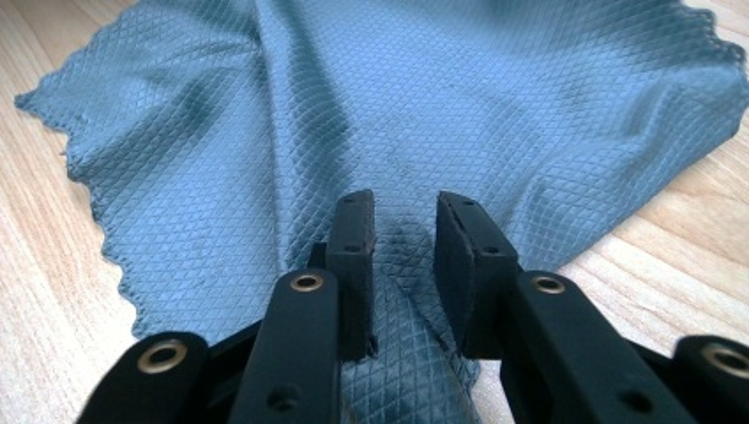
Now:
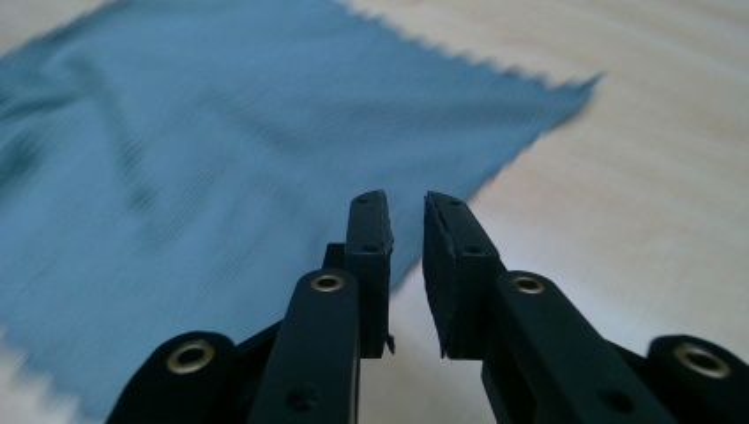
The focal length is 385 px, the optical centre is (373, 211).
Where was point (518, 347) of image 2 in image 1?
on the gripper
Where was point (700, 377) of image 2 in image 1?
on the gripper
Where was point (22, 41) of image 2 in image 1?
out of view
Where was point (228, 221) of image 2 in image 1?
hidden
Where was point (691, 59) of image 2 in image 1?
out of view
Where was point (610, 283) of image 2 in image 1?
out of view
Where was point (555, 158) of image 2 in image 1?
out of view
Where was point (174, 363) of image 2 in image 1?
on the gripper
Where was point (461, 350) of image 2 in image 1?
on the gripper
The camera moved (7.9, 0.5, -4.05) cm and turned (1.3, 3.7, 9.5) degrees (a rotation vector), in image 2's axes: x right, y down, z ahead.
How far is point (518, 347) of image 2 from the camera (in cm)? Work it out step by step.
Match in image 1: it moves with the camera, so can't triangulate
Depth ~ 6.0 cm
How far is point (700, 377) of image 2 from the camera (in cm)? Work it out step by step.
Match in image 1: it moves with the camera, so can't triangulate
Depth ~ 5.4 cm
